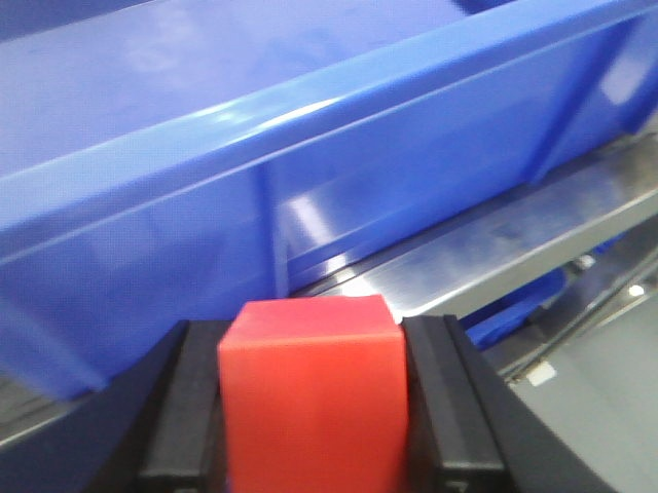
What's the distance to point column 402, row 242 from the camera position? roughly 12.4 inches
More than 5 inches between the camera and point column 428, row 279? Answer yes or no. yes
how much further back is point column 163, row 283 compared to point column 414, row 48 roughly 1.8 inches
What is the depth value of point column 306, row 26? roughly 17.2 inches
How far are point column 428, row 279 and point column 306, row 26 from each other? roughly 10.1 inches
Point column 28, row 269 is how far from the camera? roughly 6.9 inches
Point column 289, row 378 — depth? roughly 3.6 inches
